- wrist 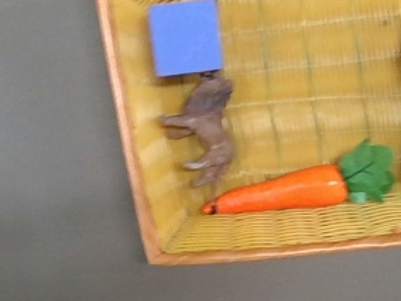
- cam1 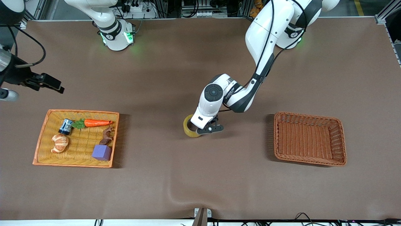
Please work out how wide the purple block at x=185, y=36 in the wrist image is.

2.4 inches

